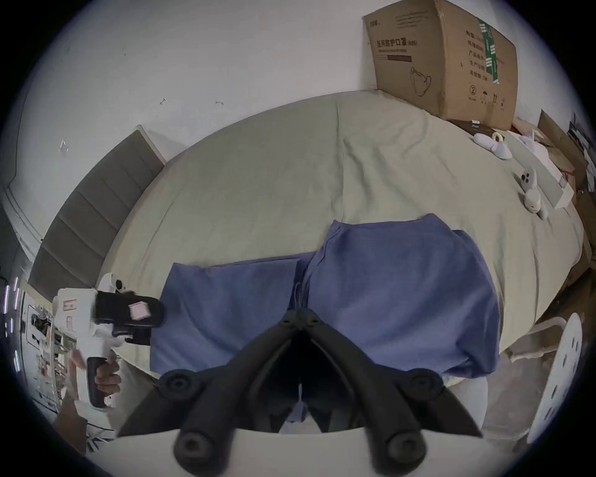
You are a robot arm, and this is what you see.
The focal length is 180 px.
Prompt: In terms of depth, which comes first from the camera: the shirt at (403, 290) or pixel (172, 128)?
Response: The shirt at (403, 290).

